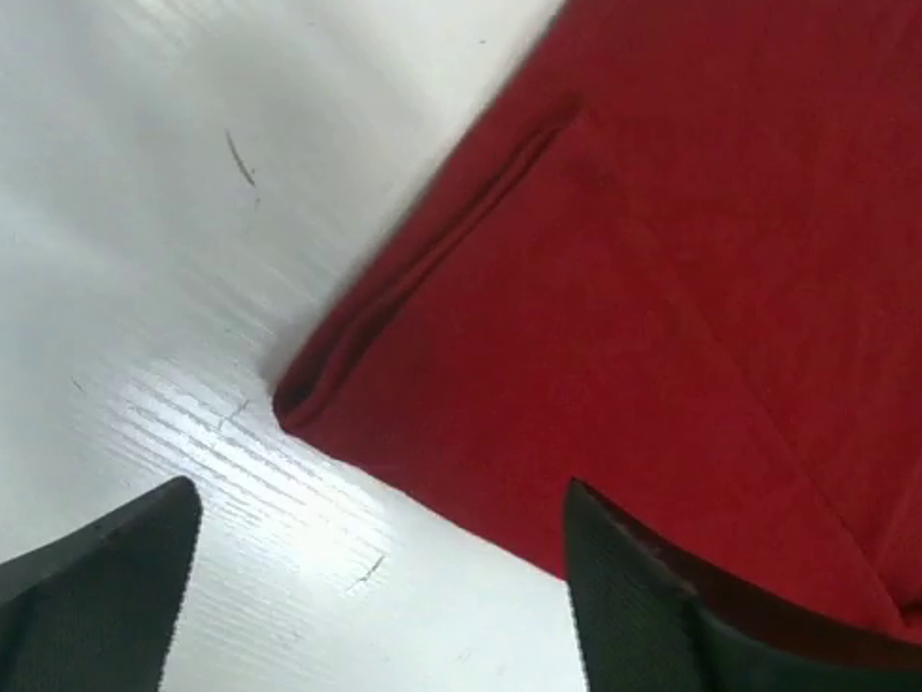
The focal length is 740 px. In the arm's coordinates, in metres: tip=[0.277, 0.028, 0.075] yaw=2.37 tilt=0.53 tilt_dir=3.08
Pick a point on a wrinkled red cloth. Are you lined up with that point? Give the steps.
Wrinkled red cloth: at (696, 281)
Going straight down, the gripper lands at: (285, 351)
Gap right in the image ≈ 0.139 m
Gap up in the image ≈ 0.000 m
Image right, in the arm's axes = (cos(yaw), sin(yaw)) = (cos(2.37), sin(2.37)) = (-0.717, 0.697)
Image up, in the arm's axes = (-sin(yaw), cos(yaw)) = (-0.697, -0.717)
Move = gap right × image right + gap up × image up = 0.139 × (-0.717, 0.697) + 0.000 × (-0.697, -0.717) = (-0.100, 0.097) m
New position = tip + move = (0.277, 0.028) + (-0.100, 0.097) = (0.177, 0.125) m
Distance to move = √((-0.100)² + 0.097²) = 0.139 m
Lined up (within 0.02 m)? 0.139 ≥ 0.02, so no
